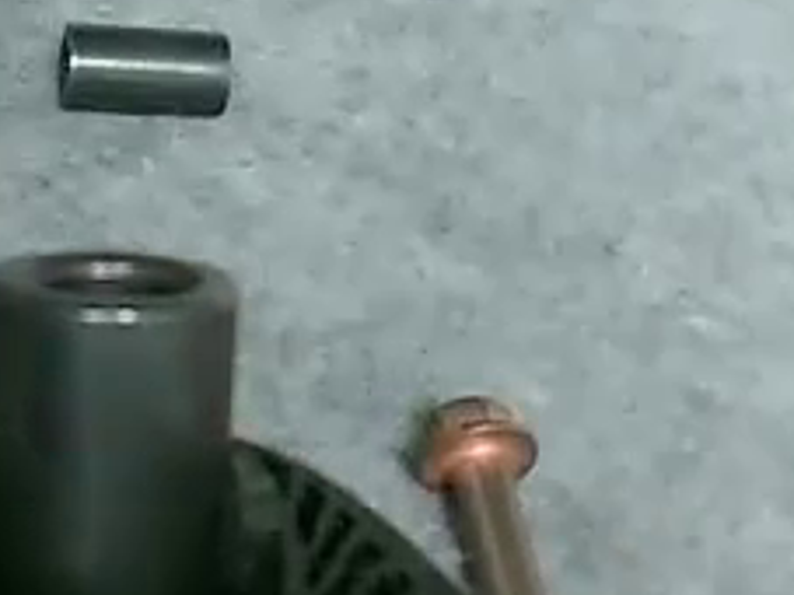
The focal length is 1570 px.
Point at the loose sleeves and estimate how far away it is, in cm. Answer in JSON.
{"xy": [141, 71], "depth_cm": 31.8}
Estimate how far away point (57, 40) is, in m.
0.340
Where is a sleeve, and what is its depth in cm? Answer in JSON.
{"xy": [106, 344], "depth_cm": 11.3}
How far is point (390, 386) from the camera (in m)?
0.280
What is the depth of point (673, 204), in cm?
33.7
